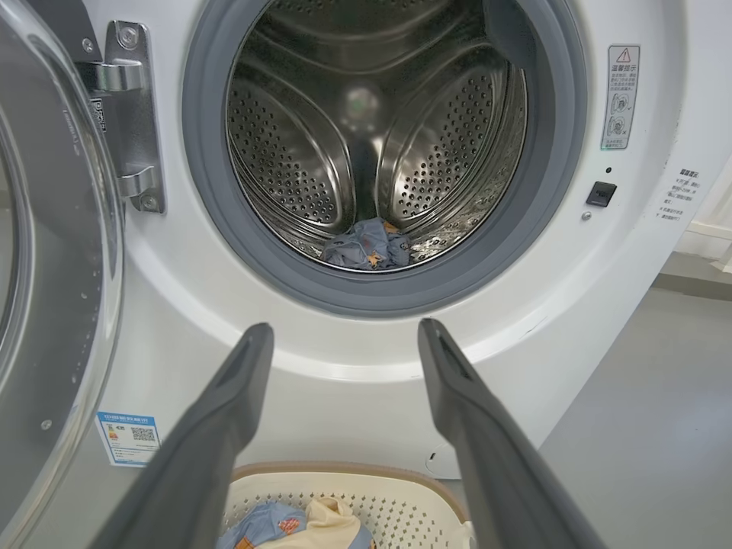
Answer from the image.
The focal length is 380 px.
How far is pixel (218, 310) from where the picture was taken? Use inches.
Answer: 14.8
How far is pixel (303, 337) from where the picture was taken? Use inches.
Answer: 16.0
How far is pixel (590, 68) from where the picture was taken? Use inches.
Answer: 11.2
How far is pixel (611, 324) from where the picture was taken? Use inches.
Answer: 16.0
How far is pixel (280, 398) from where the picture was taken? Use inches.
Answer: 16.9
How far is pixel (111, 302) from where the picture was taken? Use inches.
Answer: 6.4
